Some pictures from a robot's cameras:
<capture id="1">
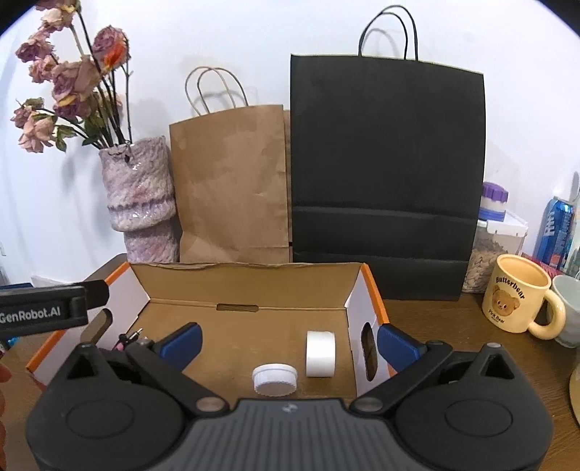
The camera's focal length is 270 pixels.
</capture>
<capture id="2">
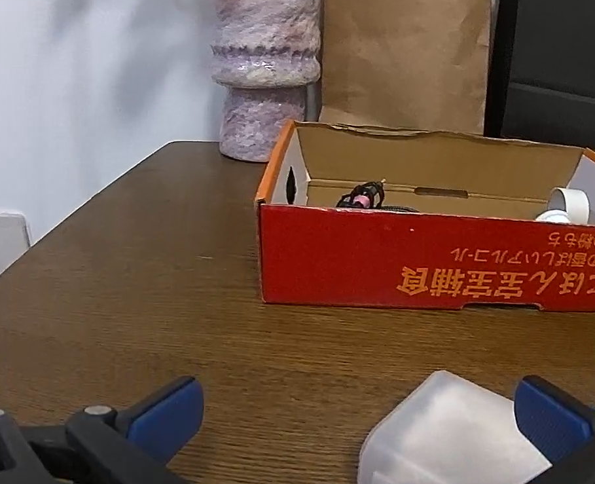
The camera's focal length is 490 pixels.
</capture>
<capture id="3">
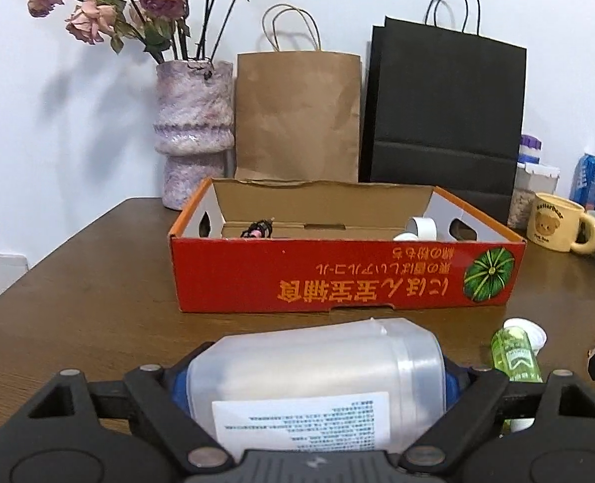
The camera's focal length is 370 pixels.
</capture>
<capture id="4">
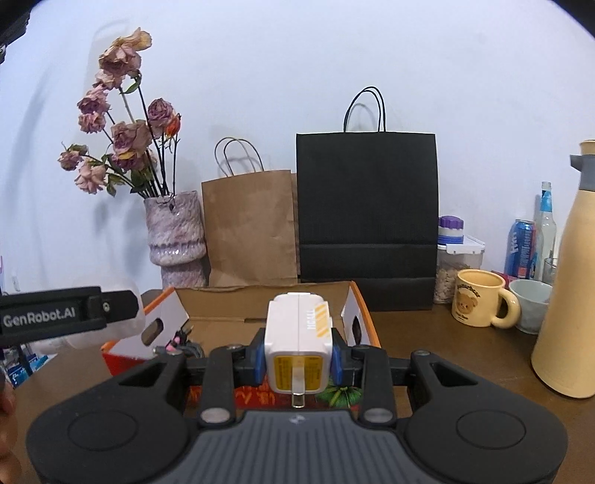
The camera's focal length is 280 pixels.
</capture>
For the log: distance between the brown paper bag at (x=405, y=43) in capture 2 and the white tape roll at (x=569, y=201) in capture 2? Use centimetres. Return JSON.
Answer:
{"value_cm": 27.8}
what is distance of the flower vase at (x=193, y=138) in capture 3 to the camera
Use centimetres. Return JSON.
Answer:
{"value_cm": 53.6}
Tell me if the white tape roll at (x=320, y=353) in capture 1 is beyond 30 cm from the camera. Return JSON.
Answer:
{"value": false}
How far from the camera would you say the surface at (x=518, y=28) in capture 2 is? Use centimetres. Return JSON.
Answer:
{"value_cm": 47.3}
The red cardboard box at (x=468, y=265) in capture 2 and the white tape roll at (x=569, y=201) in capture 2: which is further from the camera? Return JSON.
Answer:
{"value": "white tape roll"}
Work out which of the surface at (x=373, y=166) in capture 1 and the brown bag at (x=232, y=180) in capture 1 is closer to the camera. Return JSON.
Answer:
{"value": "surface at (x=373, y=166) in capture 1"}
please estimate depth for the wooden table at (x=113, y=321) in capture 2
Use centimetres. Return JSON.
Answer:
{"value_cm": 30.2}
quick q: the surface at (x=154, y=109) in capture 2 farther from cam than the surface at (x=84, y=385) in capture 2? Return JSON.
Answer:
{"value": true}
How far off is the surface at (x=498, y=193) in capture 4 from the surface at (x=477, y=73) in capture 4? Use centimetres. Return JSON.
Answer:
{"value_cm": 30.1}
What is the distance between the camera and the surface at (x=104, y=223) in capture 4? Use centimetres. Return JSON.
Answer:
{"value_cm": 69.2}
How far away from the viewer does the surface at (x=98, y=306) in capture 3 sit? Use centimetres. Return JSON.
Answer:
{"value_cm": 31.3}
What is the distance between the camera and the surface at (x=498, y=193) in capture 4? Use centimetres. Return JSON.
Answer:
{"value_cm": 51.1}
